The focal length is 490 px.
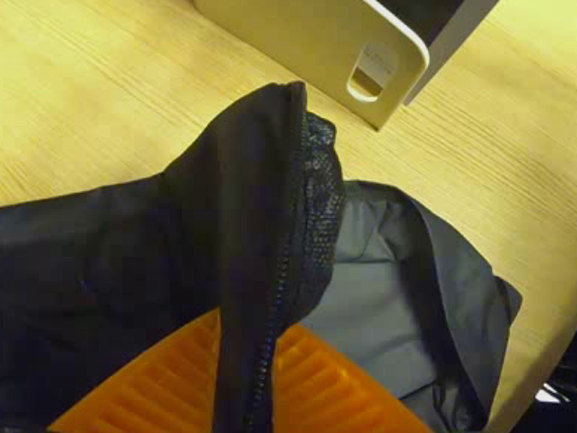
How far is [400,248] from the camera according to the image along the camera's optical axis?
1.176ft

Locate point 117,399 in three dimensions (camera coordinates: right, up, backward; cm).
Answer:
(-3.6, -4.8, -9.5)

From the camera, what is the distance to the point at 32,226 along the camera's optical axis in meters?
0.313

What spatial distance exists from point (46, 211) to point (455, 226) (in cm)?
32.7

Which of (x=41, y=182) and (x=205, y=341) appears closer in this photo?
(x=205, y=341)

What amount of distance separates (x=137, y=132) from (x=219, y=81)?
0.287 feet

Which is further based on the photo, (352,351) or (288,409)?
(352,351)

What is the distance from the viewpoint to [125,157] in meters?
0.375

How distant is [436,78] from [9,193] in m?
0.402

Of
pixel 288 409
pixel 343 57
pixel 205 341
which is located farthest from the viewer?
pixel 343 57

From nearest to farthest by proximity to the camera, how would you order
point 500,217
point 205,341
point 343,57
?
1. point 205,341
2. point 343,57
3. point 500,217

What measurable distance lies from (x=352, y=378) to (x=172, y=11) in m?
0.410

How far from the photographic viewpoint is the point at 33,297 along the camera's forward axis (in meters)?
0.301

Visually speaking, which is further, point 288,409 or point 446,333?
point 446,333

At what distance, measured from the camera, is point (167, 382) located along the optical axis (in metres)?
0.105

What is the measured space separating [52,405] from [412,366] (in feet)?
0.862

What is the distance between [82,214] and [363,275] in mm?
215

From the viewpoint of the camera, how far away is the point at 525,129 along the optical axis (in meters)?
0.413

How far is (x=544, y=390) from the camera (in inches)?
15.09

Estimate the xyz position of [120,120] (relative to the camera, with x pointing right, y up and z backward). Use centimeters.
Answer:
(-14.3, 9.0, -37.9)

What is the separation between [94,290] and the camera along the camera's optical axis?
0.314m

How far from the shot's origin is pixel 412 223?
354 mm

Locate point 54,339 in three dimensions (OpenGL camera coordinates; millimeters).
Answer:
(-160, -105, -299)
